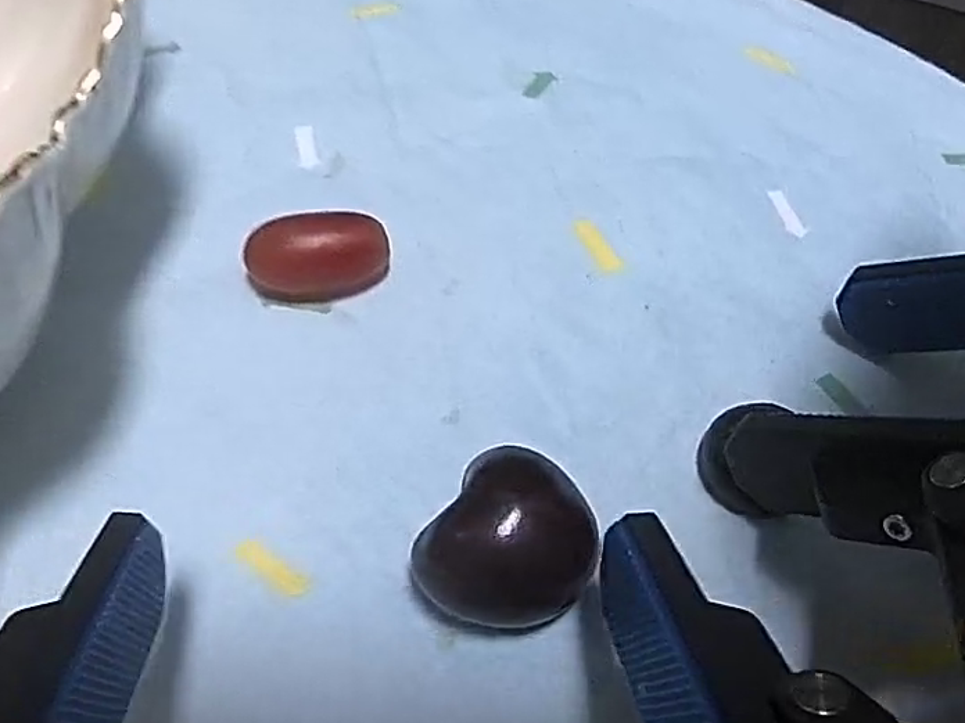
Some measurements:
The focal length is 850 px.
Query: Reading the picture like a line of English text, which of the red oblong fruit at column 315, row 255 or the dark cherry at column 506, row 539 would you reach last?
Result: The dark cherry
Query: After rotating the image 180 degrees, does the dark cherry at column 506, row 539 appear to the left of the red oblong fruit at column 315, row 255?
Result: Yes
